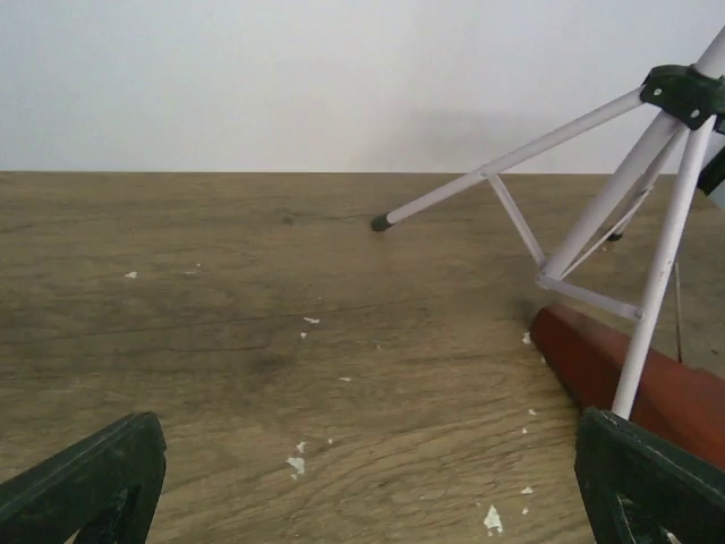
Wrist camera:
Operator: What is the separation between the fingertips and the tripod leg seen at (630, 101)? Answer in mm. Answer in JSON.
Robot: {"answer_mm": 364}
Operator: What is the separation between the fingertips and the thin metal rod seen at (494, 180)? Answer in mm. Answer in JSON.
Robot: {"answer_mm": 403}
